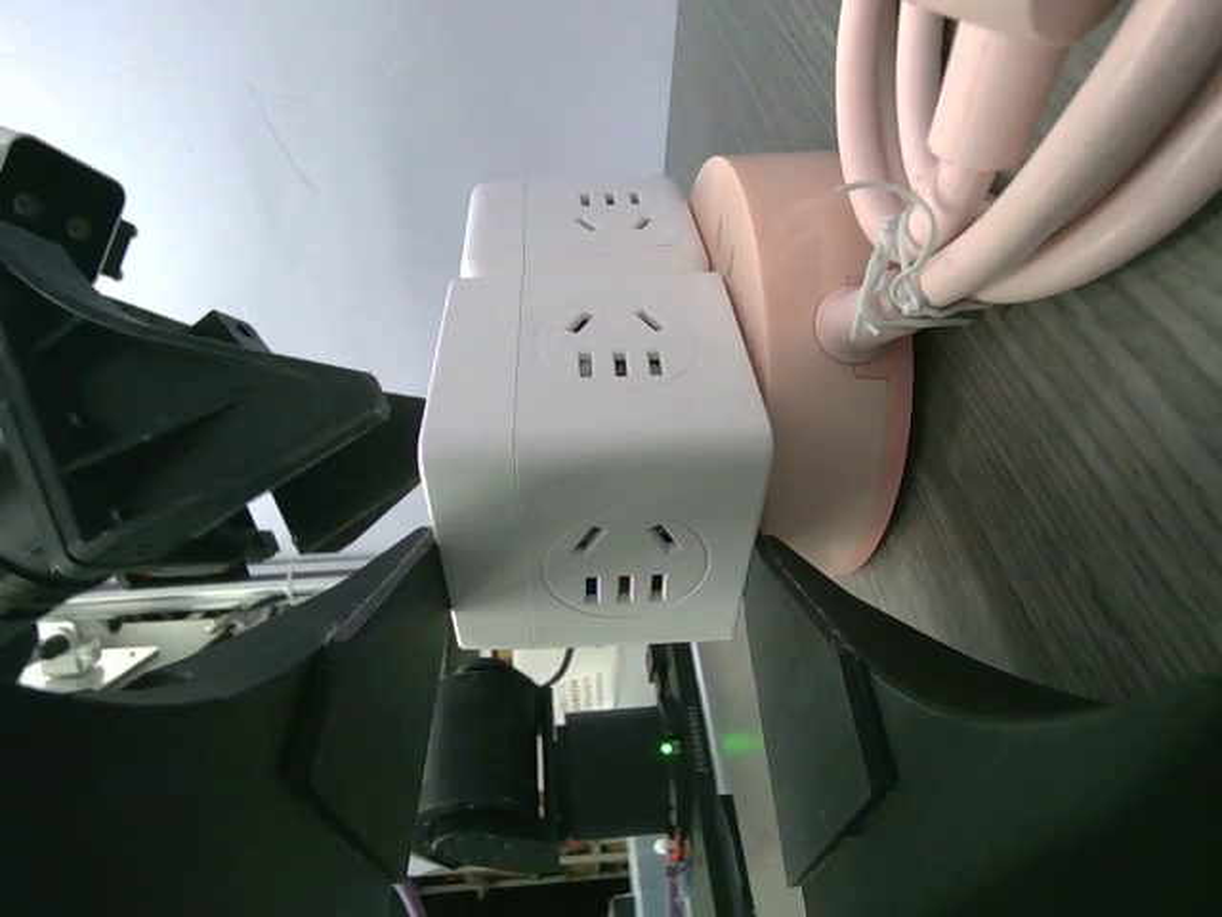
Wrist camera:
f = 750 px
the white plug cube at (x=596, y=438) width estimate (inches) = 2.2
